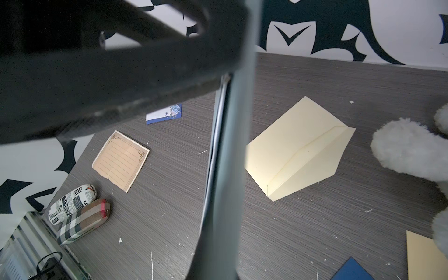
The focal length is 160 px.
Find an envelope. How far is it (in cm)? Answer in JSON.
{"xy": [294, 154], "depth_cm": 33.7}
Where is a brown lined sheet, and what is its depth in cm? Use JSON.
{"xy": [119, 161], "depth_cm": 47.8}
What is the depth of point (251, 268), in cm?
29.1
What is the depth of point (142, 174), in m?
0.440
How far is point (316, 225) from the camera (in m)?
0.285
